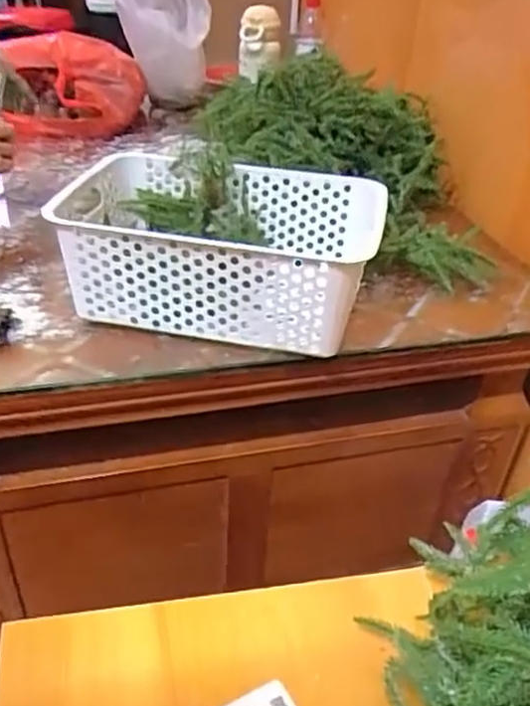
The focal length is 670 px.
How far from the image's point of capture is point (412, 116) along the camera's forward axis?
101.6 centimetres

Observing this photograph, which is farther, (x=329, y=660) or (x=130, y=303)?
(x=130, y=303)

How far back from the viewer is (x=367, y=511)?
0.88 m

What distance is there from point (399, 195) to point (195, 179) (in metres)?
0.30

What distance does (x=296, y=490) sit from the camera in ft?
2.69

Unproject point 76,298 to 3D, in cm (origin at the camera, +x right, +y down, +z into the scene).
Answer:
(-19.1, -5.4, 67.8)

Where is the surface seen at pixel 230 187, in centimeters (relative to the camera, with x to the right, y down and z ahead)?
(-4.0, -18.8, 78.2)

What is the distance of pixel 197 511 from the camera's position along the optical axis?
2.610ft

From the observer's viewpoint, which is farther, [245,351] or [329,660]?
[245,351]

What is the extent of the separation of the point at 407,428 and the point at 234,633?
447mm

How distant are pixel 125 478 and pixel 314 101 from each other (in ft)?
2.05

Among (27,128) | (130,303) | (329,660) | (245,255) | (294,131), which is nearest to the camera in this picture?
(329,660)

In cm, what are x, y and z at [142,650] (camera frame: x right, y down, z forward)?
(-8.0, 19.5, 42.3)

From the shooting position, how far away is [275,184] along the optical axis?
2.533 ft

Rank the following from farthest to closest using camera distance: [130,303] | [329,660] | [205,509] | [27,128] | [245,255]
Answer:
[27,128] > [205,509] > [130,303] > [245,255] > [329,660]

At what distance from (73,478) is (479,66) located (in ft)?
3.42

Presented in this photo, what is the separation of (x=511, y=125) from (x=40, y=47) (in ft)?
2.97

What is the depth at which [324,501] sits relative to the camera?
849 millimetres

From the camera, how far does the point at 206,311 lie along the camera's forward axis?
657mm

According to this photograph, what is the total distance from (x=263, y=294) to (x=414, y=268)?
28.1 cm

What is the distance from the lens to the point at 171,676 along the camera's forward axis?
0.41m

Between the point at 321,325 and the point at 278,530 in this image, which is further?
the point at 278,530

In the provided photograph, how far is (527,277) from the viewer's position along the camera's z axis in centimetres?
85.2
